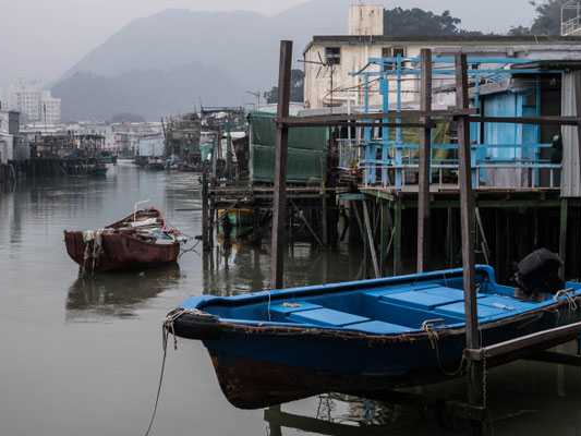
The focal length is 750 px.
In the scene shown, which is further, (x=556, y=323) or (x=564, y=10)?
(x=564, y=10)

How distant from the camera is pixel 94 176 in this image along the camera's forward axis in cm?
6983

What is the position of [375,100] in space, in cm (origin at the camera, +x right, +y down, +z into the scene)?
(428, -590, 3773)

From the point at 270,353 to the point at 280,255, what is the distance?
2.59m

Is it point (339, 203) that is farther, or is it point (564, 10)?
point (564, 10)

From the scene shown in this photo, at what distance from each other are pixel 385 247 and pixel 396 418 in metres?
6.29

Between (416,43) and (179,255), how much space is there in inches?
870

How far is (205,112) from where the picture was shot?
63.8m

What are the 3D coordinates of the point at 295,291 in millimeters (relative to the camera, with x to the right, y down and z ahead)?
(66, 898, 9142)

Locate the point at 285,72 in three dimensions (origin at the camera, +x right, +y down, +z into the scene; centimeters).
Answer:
(-7, -187, 963)

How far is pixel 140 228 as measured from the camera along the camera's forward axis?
20.9 meters

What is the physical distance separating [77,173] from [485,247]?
61.8 m

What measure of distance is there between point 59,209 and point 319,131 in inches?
669

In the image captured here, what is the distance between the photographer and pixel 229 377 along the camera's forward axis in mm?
7717

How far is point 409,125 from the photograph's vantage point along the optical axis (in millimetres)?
9429

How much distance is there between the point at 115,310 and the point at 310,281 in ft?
16.4

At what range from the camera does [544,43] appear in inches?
1290

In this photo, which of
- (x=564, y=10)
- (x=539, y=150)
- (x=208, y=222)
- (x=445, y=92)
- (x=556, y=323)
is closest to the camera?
(x=556, y=323)

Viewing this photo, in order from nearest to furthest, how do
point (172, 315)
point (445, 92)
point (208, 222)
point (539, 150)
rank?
1. point (172, 315)
2. point (539, 150)
3. point (445, 92)
4. point (208, 222)

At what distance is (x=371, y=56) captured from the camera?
39.4 metres

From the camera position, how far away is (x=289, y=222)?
2347cm

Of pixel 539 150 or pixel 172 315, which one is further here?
pixel 539 150

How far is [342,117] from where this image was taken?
9.30 metres
